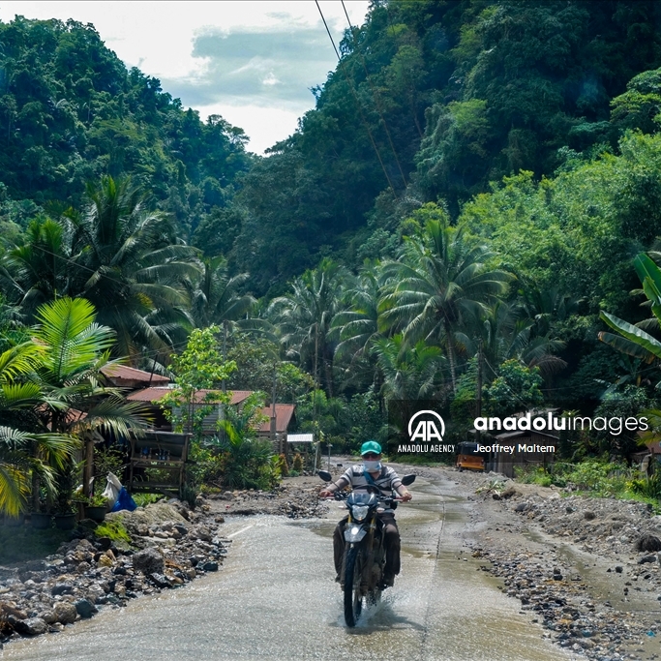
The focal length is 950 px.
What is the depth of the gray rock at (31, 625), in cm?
928.9
